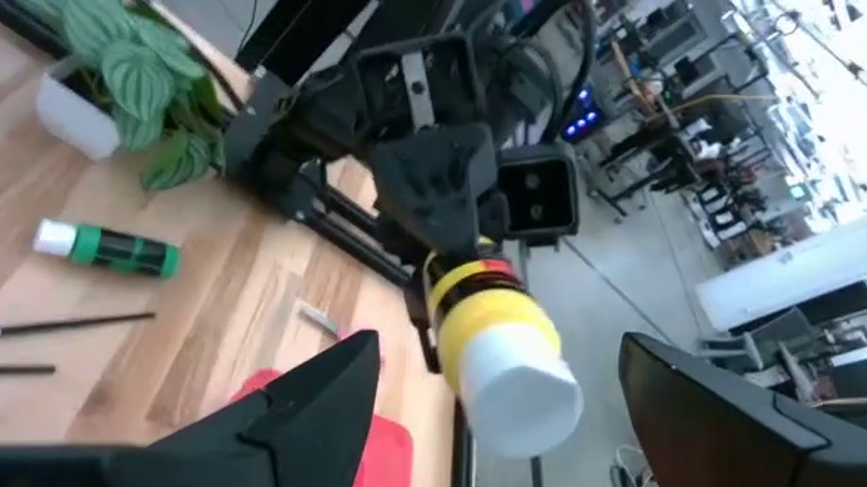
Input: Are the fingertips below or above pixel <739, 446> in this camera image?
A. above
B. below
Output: A.
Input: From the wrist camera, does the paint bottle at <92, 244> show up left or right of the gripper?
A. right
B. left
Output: B.
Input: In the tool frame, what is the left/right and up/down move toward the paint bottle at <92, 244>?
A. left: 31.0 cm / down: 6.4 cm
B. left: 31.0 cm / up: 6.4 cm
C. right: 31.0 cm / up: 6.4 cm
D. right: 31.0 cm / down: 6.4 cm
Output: A.
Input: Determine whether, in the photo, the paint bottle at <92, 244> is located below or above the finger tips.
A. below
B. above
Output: B.
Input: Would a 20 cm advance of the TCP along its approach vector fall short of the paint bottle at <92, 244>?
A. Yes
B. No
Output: A.
